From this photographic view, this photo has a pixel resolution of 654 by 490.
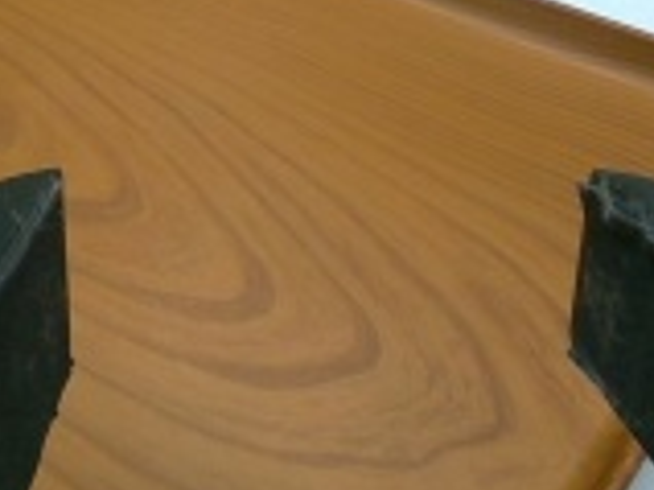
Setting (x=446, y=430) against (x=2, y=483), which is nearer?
(x=2, y=483)

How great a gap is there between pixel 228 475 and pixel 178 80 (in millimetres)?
131

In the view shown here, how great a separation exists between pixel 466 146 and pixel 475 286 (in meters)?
0.050

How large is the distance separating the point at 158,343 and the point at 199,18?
0.440 feet

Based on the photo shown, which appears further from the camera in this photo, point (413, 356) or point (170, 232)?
point (170, 232)

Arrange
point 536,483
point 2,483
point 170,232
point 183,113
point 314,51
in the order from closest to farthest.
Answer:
point 2,483
point 536,483
point 170,232
point 183,113
point 314,51

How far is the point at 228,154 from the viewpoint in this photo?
23.7 cm

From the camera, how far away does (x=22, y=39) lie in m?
0.276

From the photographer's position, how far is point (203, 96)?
0.256 m

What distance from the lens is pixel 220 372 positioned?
0.188 metres

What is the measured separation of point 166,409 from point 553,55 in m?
0.164

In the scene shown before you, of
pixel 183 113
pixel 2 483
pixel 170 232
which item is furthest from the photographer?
pixel 183 113

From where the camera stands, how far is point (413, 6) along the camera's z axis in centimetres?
29.4

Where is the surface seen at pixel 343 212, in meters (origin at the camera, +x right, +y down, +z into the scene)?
(0.003, -0.008, 0.223)

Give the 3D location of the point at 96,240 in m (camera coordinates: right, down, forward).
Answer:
(-0.056, -0.001, 0.213)

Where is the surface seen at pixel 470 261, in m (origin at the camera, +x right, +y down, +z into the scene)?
(0.033, 0.003, 0.213)

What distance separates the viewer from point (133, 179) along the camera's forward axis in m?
0.230

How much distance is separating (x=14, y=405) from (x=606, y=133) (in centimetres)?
20.3

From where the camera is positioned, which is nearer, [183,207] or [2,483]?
[2,483]

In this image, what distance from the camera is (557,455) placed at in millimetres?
178

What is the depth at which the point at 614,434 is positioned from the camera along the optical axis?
18.2 centimetres

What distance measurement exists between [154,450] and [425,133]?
0.384ft

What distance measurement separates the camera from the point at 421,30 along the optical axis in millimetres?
283
